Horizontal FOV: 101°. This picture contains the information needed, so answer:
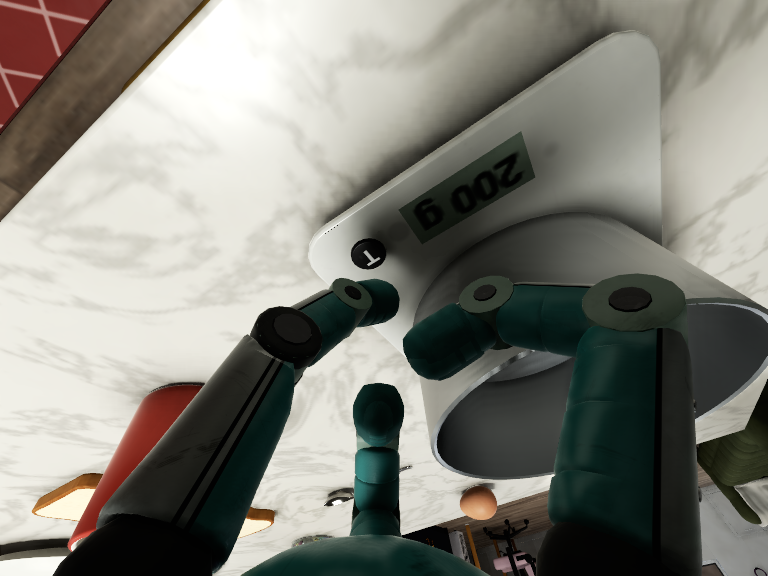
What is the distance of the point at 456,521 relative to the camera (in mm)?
4365

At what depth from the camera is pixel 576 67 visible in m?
0.119

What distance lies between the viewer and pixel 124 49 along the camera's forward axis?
0.794 metres

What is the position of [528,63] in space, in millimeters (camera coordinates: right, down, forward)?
(60, -93, 132)

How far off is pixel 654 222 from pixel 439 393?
150 mm

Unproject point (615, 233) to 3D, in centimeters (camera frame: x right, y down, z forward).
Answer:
(10.5, -2.5, 14.4)

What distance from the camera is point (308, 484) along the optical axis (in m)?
0.404

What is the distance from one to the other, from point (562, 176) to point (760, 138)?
0.395 ft

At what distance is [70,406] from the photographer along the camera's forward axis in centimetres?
24.2

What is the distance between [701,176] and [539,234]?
0.378 feet

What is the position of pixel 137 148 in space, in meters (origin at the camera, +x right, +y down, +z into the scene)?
(-0.104, -0.059, 0.135)

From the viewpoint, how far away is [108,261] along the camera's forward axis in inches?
6.58

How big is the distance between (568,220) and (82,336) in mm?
287

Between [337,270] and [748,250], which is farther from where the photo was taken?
[748,250]

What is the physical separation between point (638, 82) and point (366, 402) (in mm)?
161

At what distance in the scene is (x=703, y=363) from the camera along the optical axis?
6.84 inches

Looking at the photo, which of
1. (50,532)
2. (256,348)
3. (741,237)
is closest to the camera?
(256,348)

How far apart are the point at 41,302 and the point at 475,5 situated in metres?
0.259

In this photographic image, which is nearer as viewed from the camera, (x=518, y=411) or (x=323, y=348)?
(x=323, y=348)

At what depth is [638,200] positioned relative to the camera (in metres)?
0.162

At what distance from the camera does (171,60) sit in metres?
0.117

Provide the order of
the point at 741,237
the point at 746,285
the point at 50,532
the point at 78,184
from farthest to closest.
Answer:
the point at 50,532 → the point at 746,285 → the point at 741,237 → the point at 78,184

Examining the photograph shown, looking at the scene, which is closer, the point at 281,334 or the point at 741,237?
the point at 281,334
